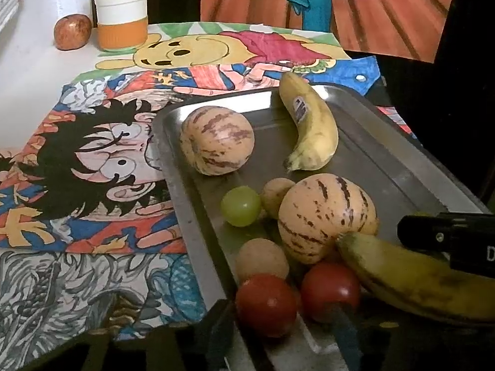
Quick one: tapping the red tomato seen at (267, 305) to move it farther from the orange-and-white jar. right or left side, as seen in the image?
left
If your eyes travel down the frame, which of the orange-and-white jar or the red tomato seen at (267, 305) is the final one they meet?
the red tomato
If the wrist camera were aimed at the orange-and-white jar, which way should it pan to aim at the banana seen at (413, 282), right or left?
right
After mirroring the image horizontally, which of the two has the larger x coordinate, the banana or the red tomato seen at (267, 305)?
the red tomato
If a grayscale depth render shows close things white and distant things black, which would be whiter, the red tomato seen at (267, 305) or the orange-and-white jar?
the red tomato
